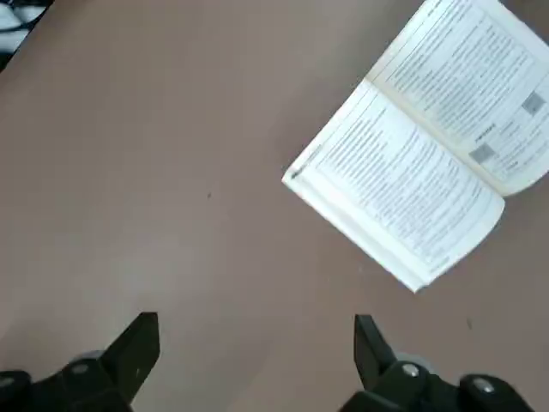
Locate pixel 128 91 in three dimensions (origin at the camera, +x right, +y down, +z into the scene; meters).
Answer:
(-0.187, -0.151, 0.419)

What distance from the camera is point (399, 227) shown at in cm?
41.8

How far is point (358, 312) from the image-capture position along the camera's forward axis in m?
0.456

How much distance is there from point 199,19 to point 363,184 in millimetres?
286

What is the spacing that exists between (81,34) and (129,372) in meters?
0.448

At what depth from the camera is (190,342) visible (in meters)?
0.461

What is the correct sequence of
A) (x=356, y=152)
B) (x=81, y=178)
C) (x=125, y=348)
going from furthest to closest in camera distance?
(x=81, y=178) > (x=356, y=152) > (x=125, y=348)

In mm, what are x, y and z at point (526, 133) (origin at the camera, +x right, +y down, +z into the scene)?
(303, -93, 398)

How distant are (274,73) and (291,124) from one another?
67 millimetres

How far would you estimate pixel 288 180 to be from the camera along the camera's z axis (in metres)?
0.433

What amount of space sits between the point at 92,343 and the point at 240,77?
41.5cm

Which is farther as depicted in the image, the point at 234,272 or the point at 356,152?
the point at 234,272

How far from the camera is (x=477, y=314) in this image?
45.6 centimetres

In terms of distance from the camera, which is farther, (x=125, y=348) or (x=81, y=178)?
(x=81, y=178)

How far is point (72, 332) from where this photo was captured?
45.9 centimetres

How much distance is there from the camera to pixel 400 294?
0.453m

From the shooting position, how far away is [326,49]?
1.352 ft

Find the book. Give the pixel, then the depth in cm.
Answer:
[419,164], 39.9 cm
